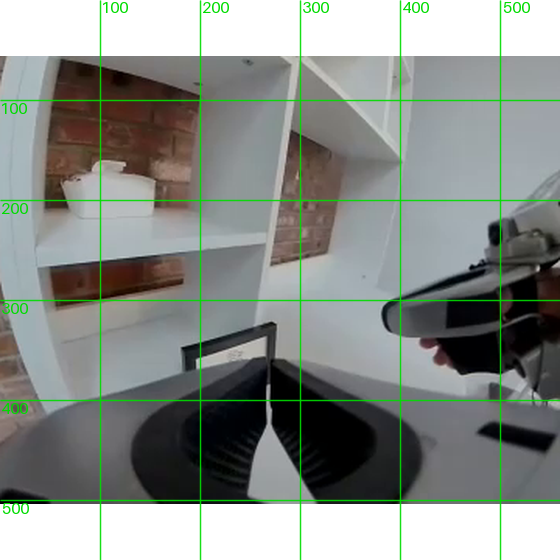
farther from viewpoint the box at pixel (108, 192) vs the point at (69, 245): The box at pixel (108, 192).
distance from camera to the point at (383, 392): 0.075 m.
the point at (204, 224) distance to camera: 0.298 m.
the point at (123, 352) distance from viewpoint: 0.366 m.
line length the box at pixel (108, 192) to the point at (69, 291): 0.301 m.
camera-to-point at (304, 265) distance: 0.887 m.
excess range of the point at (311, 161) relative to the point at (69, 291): 0.474 m.
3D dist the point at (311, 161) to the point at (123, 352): 0.880 m.
